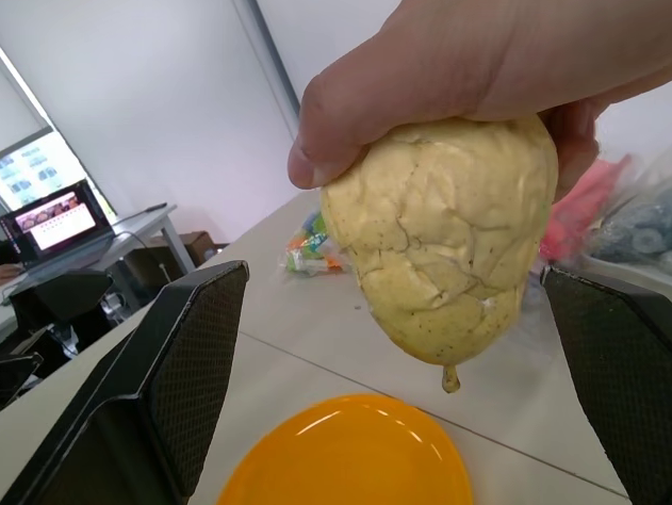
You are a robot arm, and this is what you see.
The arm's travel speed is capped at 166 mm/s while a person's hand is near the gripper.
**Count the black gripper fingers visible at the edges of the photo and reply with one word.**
Two

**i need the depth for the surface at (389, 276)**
approximately 10.2 cm

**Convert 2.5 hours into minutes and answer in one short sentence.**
2.5 hours is 150 minutes.

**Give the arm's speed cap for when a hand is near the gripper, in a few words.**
166 mm/s

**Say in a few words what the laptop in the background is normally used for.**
Computer work and browsing

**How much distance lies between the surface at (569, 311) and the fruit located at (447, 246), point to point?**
approximately 2.9 cm

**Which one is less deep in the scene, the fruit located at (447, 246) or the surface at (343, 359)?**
the fruit located at (447, 246)

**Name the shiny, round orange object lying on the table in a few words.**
An orange plate

